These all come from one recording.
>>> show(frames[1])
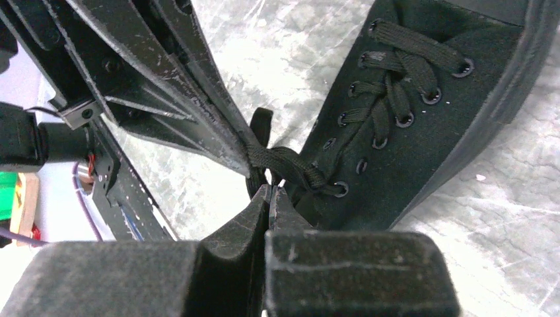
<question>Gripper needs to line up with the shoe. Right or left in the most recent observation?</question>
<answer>Right</answer>
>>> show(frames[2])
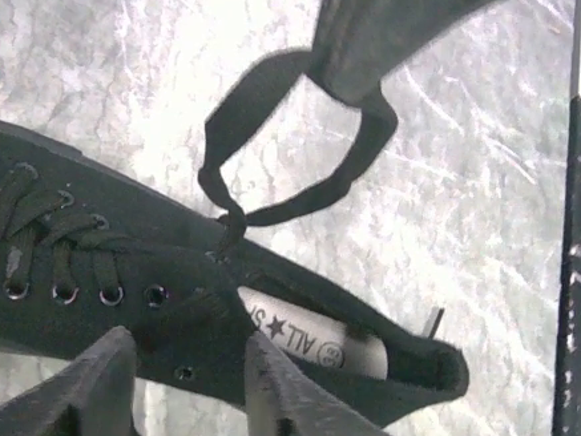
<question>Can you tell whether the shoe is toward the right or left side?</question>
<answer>Left</answer>
